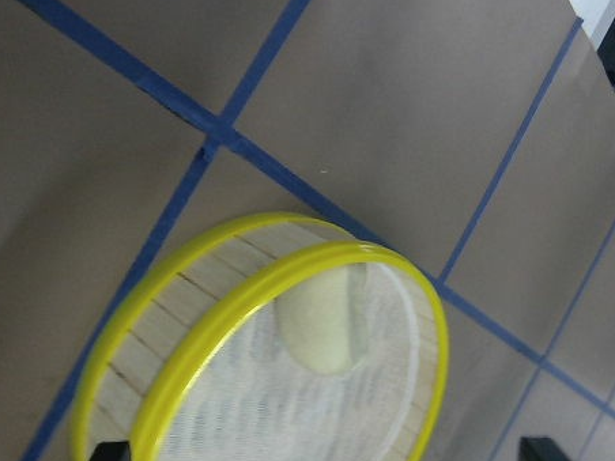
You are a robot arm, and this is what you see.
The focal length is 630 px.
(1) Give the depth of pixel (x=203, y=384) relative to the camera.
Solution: 32.5 cm
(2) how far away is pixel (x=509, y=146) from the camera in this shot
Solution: 49.2 cm
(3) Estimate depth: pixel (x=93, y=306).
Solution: 29.9 cm
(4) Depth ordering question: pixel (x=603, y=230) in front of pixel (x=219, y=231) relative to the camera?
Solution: no
